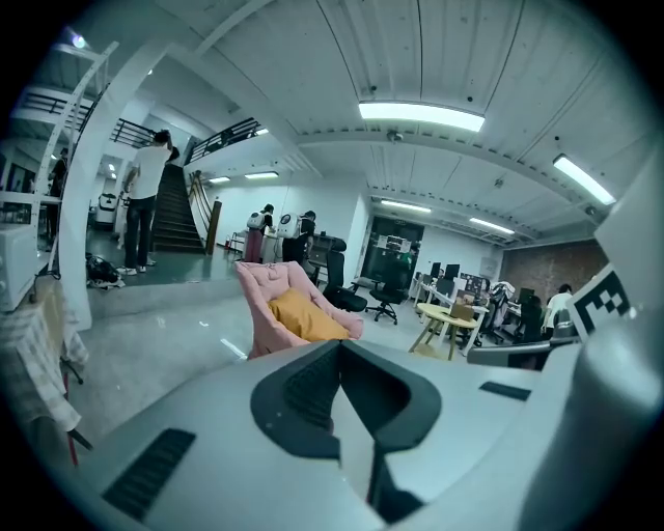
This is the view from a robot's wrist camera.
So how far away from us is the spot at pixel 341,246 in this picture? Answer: 7ft
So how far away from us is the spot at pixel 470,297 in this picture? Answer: 4ft
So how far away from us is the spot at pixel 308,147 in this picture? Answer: 8ft
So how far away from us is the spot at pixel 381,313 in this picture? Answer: 9ft
